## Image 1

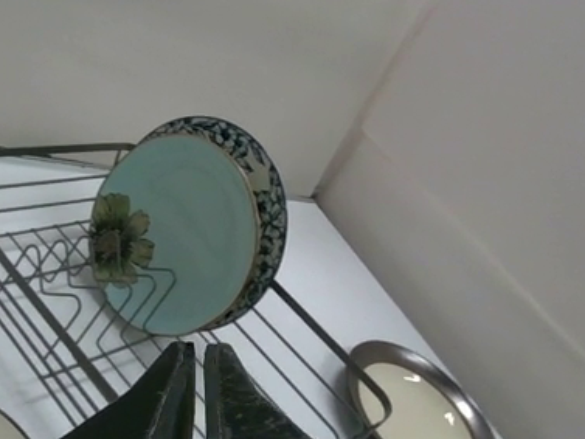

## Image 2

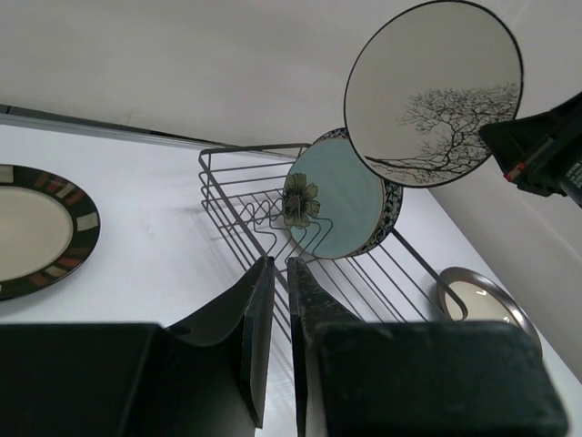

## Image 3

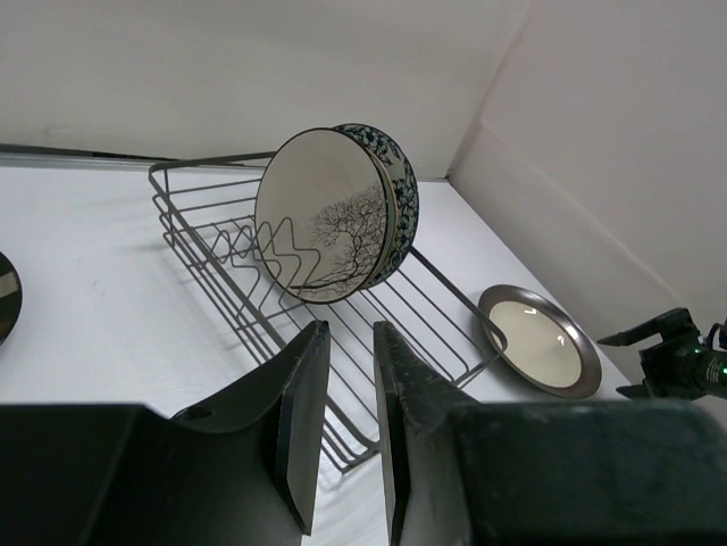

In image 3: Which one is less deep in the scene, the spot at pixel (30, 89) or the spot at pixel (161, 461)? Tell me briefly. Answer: The spot at pixel (161, 461) is closest.
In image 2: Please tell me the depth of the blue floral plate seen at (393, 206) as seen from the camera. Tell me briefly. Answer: The depth is 52.7 cm.
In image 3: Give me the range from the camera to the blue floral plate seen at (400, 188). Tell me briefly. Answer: Close to 51.1 cm.
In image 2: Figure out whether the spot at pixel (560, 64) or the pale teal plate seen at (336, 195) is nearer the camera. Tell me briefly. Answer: Should be the pale teal plate seen at (336, 195).
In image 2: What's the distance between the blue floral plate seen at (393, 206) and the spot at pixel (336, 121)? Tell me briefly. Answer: I get 38.6 cm.
